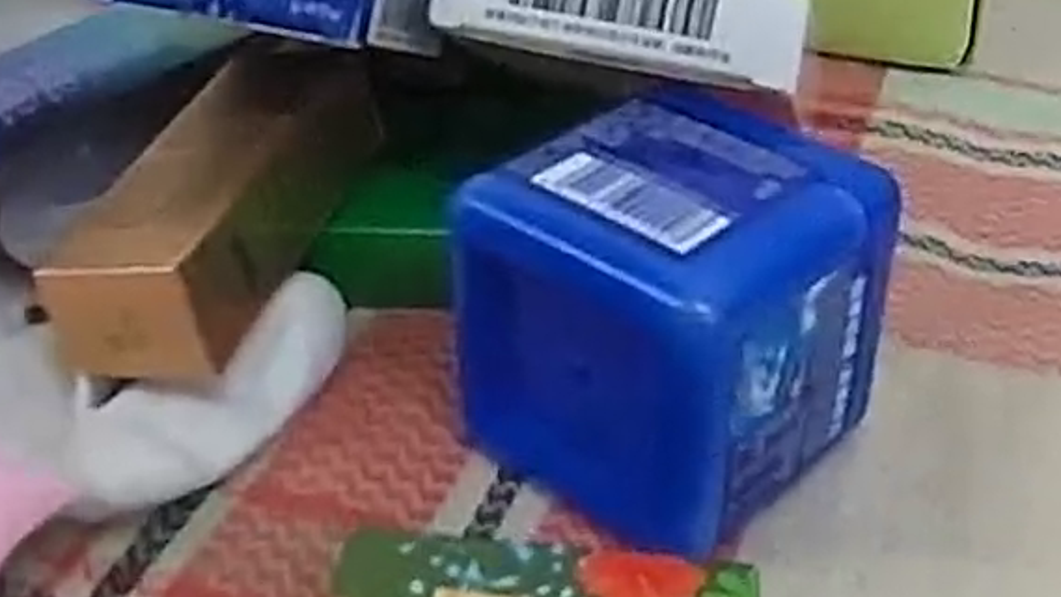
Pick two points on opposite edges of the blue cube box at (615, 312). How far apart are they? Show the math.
Real size ≈ 7.1 cm
Endpoints: (452, 284), (875, 357)
Size in pixels = √((875 - 452)² + (357 - 284)²) = 429 px
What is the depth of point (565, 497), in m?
0.231
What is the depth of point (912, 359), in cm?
26.3
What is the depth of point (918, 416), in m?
0.249
